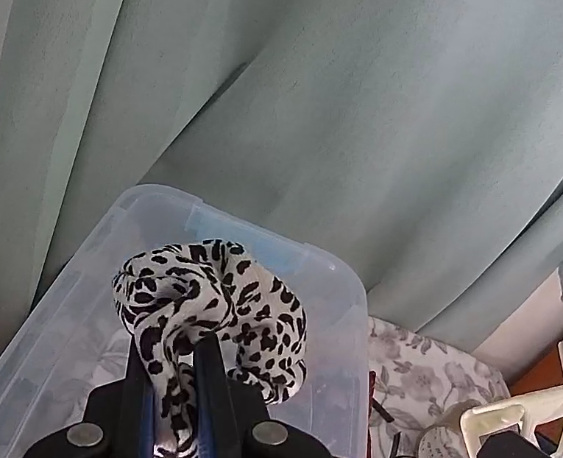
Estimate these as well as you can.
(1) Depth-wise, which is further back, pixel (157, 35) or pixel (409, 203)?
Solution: pixel (409, 203)
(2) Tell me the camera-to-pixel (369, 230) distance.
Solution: roughly 51.2 centimeters
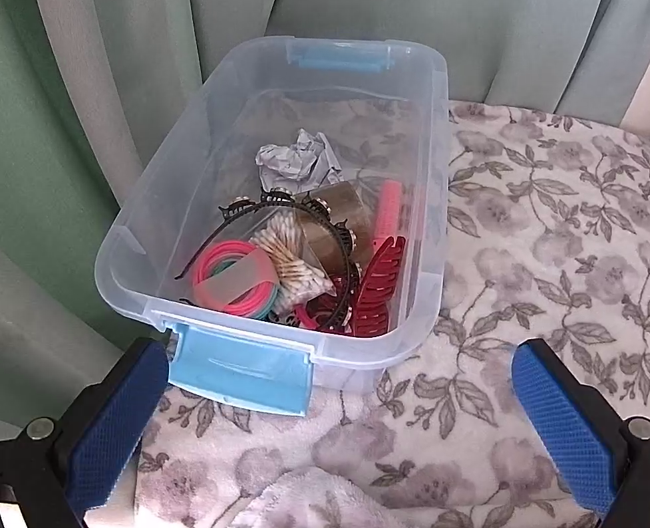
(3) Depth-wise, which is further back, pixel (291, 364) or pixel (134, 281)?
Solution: pixel (134, 281)
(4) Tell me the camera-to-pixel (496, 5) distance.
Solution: roughly 36.5 centimeters
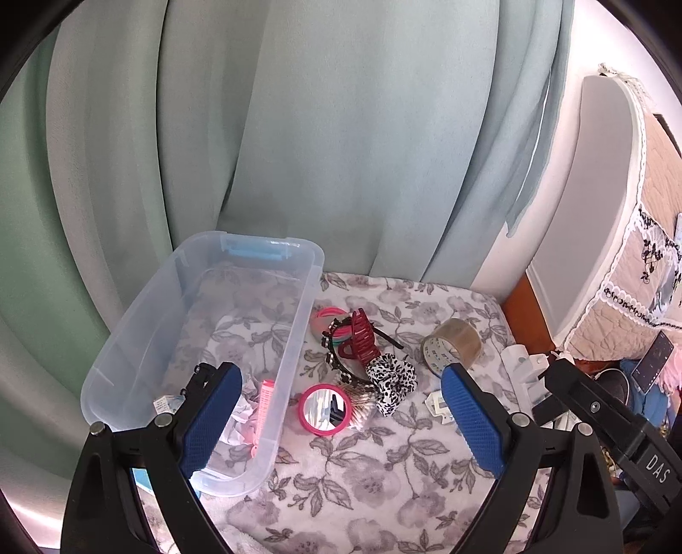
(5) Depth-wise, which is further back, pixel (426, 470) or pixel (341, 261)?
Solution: pixel (341, 261)
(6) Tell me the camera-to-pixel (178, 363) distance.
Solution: roughly 36.0 centimeters
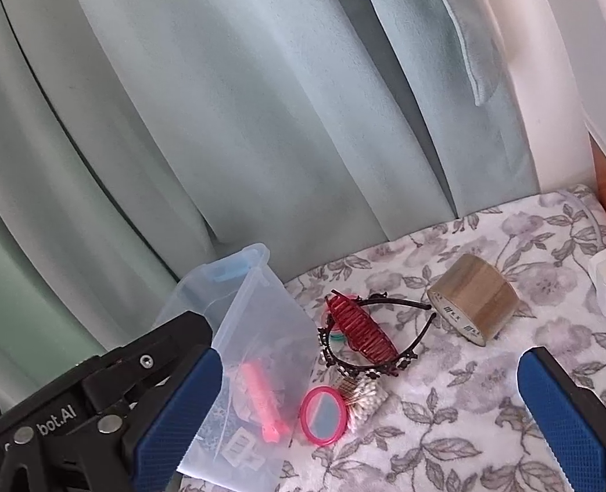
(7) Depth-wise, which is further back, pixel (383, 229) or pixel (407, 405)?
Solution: pixel (383, 229)
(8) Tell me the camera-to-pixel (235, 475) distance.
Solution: roughly 31.2 centimeters
